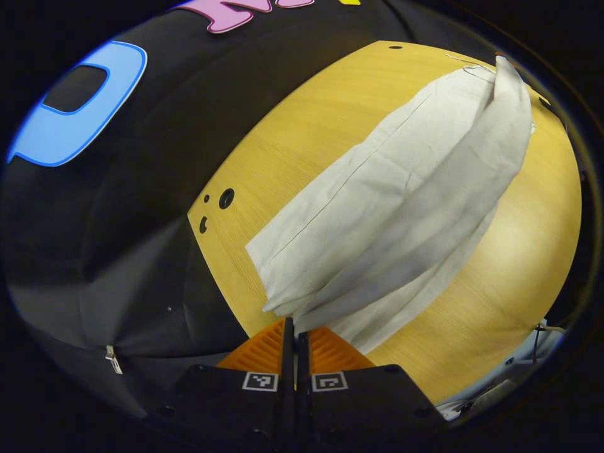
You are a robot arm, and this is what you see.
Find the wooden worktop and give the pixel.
(297, 139)

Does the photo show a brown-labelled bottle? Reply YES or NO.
NO

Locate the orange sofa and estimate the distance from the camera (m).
no orange sofa in view

